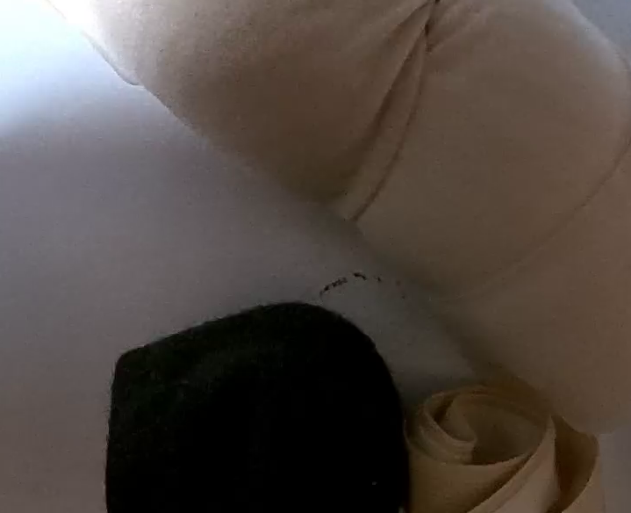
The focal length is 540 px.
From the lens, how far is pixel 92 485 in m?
0.15

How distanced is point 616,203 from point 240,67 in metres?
0.07

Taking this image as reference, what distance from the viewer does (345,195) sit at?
11.2 centimetres

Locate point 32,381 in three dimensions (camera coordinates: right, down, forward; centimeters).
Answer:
(-9.1, 3.7, 15.3)

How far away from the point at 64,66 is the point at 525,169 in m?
0.15

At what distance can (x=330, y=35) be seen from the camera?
0.306 feet

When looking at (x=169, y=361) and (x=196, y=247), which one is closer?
(x=169, y=361)

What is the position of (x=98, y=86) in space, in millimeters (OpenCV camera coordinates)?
(-68, -59, 163)

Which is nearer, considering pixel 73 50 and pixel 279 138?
pixel 279 138

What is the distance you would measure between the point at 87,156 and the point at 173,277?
0.162ft

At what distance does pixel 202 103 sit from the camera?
0.10 metres

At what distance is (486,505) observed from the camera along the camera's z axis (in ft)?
0.30

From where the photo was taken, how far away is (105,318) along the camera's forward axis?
156 millimetres

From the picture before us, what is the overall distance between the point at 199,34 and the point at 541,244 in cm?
7.4

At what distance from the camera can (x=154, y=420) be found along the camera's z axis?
0.10 metres

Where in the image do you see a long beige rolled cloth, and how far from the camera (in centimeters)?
(396,119), 9.8 centimeters

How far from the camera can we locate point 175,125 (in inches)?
6.38
